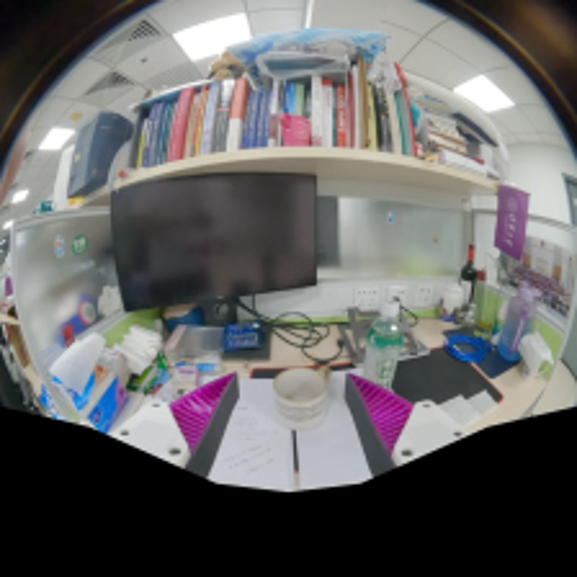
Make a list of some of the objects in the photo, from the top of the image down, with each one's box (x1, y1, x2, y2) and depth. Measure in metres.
book: [309, 75, 325, 147]; 0.373 m
book: [227, 77, 250, 152]; 0.427 m
book: [214, 80, 234, 152]; 0.408 m
book: [201, 80, 222, 155]; 0.402 m
book: [322, 80, 335, 147]; 0.388 m
book: [268, 80, 281, 147]; 0.419 m
black computer monitor: [111, 173, 317, 312]; 0.510 m
dark wine bottle: [461, 245, 477, 304]; 0.622 m
clear plastic bottle: [363, 301, 404, 389]; 0.301 m
beige ceramic cup: [273, 368, 330, 430]; 0.399 m

